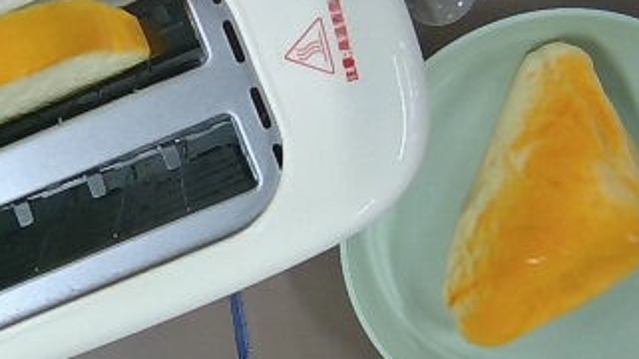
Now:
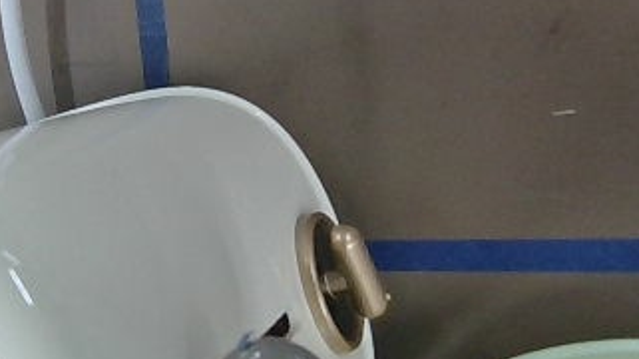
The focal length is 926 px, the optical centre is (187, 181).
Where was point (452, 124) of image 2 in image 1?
out of view
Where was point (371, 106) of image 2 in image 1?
out of view
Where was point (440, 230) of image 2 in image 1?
out of view
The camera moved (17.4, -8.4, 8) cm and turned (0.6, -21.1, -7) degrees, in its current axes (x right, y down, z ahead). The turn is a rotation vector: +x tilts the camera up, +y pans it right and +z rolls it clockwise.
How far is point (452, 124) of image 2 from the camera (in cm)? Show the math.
Match in image 1: out of view, so can't triangulate
Depth ≈ 27.8 cm
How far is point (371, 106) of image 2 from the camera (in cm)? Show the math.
Match in image 1: out of view, so can't triangulate
Depth ≈ 28.7 cm
